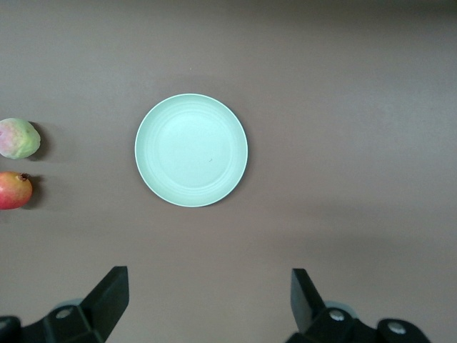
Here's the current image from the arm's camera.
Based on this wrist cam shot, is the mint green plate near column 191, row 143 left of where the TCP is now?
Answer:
Yes.
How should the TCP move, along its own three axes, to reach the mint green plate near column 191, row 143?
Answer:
Left 2.6 in, then up 2.8 in, then forward 16.6 in.
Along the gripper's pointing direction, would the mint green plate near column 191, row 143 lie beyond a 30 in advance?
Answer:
No.
